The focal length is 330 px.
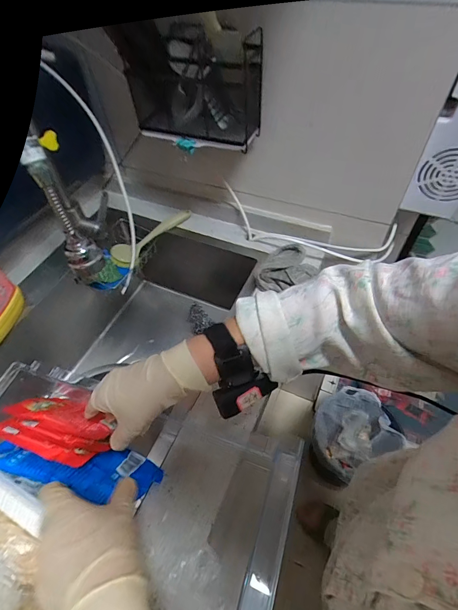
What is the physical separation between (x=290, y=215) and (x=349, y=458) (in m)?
0.92

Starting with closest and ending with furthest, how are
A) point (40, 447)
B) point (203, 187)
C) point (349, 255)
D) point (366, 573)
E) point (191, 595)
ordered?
point (366, 573)
point (191, 595)
point (40, 447)
point (349, 255)
point (203, 187)

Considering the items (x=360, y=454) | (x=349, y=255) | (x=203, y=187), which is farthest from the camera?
(x=360, y=454)

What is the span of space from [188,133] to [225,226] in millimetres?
231

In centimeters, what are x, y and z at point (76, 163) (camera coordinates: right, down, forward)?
(-37.0, -34.3, 79.0)

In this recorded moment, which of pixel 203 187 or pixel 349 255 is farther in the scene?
pixel 203 187

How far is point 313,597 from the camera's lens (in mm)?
1012

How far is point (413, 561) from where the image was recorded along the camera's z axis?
203mm

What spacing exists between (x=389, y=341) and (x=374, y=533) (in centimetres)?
19.2

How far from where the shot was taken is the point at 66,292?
0.82 m

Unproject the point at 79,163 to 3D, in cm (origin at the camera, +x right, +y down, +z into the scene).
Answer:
(-36.5, -34.3, 79.0)

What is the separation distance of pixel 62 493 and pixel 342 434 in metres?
1.05

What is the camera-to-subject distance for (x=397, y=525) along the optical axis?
222mm

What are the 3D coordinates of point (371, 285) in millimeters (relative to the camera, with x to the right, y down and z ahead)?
(127, -18, 290)

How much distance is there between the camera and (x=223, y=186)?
0.71m

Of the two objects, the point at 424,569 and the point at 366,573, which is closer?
the point at 424,569

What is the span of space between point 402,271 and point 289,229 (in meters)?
0.44

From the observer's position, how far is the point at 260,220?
726 millimetres

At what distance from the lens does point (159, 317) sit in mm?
906

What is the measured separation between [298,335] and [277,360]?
3.2 cm

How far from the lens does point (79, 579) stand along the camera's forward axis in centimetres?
23.3

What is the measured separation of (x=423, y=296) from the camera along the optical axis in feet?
0.80

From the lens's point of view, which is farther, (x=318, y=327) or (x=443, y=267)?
(x=318, y=327)
